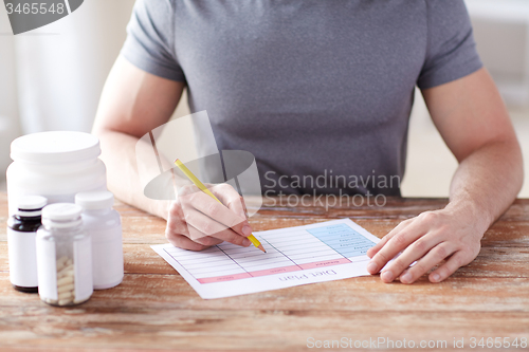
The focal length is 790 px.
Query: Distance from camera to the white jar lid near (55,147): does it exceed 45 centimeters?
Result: Yes.
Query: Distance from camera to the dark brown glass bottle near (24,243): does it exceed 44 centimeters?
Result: Yes.
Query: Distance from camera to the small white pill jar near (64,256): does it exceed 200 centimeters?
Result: No.
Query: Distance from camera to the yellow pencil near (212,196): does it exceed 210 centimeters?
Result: No.
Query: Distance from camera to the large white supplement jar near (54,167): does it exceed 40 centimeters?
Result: Yes.
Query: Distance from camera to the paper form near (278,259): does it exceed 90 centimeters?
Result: Yes.
